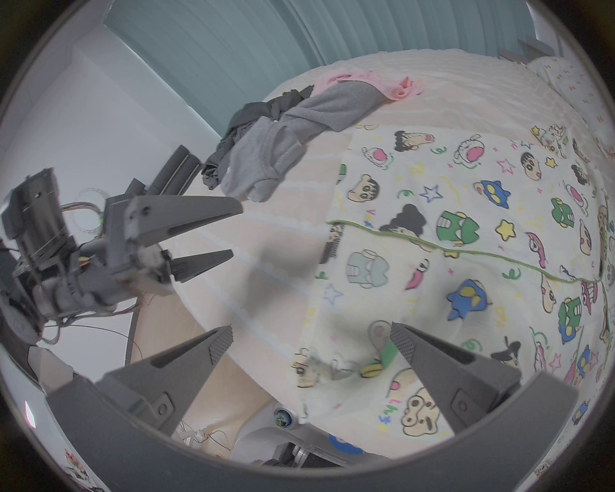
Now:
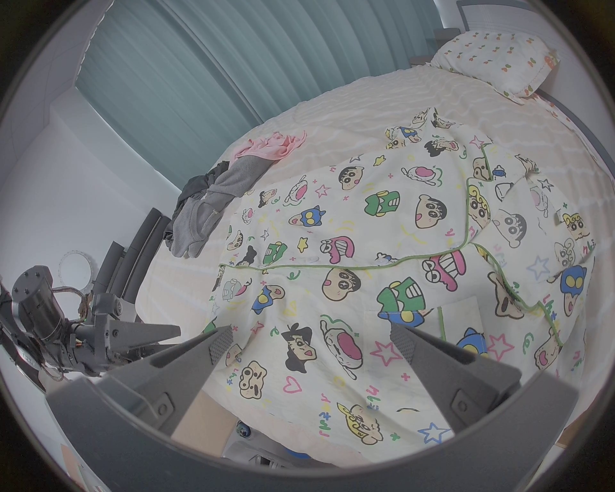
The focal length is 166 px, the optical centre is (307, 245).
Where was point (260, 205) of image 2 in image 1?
[399, 148]
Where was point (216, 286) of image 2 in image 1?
[327, 256]
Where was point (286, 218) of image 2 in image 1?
[467, 182]
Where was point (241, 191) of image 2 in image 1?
[344, 124]
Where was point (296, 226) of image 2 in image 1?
[485, 199]
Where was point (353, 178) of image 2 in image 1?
[534, 169]
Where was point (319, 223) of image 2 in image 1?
[506, 205]
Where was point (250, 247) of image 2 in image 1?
[410, 206]
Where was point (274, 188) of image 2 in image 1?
[424, 132]
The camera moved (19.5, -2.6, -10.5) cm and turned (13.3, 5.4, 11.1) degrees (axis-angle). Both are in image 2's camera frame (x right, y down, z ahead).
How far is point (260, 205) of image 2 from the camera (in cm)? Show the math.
In image 1: (399, 148)
Lens distortion: too large to triangulate
Depth by eye ~ 35.4 cm
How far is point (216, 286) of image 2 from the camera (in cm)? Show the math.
In image 1: (327, 256)
Lens distortion: too large to triangulate
Depth by eye ~ 30.1 cm
